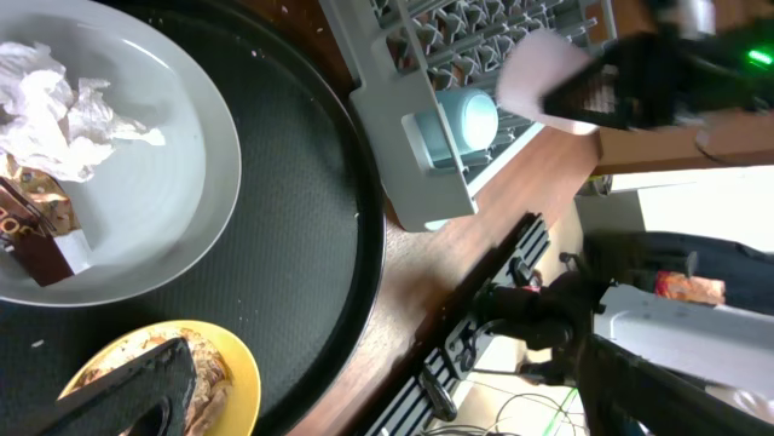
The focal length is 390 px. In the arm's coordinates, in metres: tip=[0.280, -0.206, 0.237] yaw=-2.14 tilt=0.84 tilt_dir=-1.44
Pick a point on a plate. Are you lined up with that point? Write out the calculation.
Plate: at (154, 204)
Where the gripper would land, going straight down: (168, 276)
Offset right in the picture ≈ -0.008 m
Offset up in the picture ≈ 0.051 m
Picture right, in the arm's axes = (cos(yaw), sin(yaw)) = (cos(-2.14), sin(-2.14)) = (-0.539, -0.842)
Picture up, in the arm's axes = (-sin(yaw), cos(yaw)) = (0.842, -0.539)
Move = offset right × picture right + offset up × picture up = -0.008 × (-0.539, -0.842) + 0.051 × (0.842, -0.539) = (0.047, -0.021) m
Target = tip + move = (0.280, -0.206) + (0.047, -0.021) = (0.327, -0.227) m
Length of the move = √(0.047² + (-0.021)²) = 0.051 m
Lined up (within 0.02 m)? 0.051 ≥ 0.02, so no
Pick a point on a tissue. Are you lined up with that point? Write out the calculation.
Tissue: at (61, 125)
Where the gripper would land, going straight down: (168, 276)
Offset right in the picture ≈ -0.061 m
Offset up in the picture ≈ 0.090 m
Picture right, in the arm's axes = (cos(yaw), sin(yaw)) = (cos(-2.14), sin(-2.14)) = (-0.539, -0.842)
Picture up, in the arm's axes = (-sin(yaw), cos(yaw)) = (0.842, -0.539)
Move = offset right × picture right + offset up × picture up = -0.061 × (-0.539, -0.842) + 0.090 × (0.842, -0.539) = (0.109, 0.003) m
Target = tip + move = (0.280, -0.206) + (0.109, 0.003) = (0.389, -0.203) m
Length of the move = √(0.109² + 0.003²) = 0.109 m
Lined up (within 0.02 m)? 0.109 ≥ 0.02, so no
